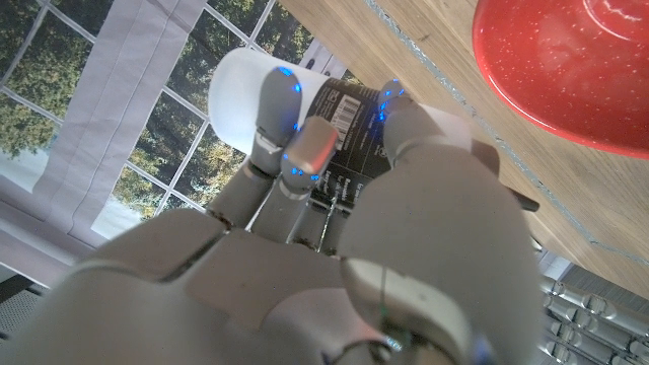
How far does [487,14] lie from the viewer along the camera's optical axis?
154 millimetres

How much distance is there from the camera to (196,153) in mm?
574

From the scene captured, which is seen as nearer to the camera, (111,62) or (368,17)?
(368,17)

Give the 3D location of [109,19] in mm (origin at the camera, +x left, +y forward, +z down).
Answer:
(479, 495, -345)

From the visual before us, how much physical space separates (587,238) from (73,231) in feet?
3.845

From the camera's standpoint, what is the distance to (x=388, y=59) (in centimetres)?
39.6

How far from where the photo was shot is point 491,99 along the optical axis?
303mm

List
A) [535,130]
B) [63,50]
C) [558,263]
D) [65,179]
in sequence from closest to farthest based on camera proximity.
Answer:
[535,130], [63,50], [65,179], [558,263]

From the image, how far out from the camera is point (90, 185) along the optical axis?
0.569 metres

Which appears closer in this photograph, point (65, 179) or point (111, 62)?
point (111, 62)

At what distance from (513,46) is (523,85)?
3.2 cm

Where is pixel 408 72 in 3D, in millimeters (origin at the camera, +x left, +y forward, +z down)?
(-136, 386, -186)

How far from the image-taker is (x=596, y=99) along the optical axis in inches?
6.76

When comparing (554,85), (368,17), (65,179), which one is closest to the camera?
(554,85)

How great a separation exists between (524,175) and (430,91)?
0.716 feet

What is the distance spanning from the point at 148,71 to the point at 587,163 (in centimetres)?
80.7

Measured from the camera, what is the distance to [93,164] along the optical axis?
56.0cm

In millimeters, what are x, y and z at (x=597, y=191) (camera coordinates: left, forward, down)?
(-362, 305, 1)

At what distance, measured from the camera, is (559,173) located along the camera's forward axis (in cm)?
33.0

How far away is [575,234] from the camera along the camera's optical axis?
0.459m

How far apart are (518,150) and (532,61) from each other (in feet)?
0.720

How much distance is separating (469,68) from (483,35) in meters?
0.139

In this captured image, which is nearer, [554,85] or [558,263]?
[554,85]
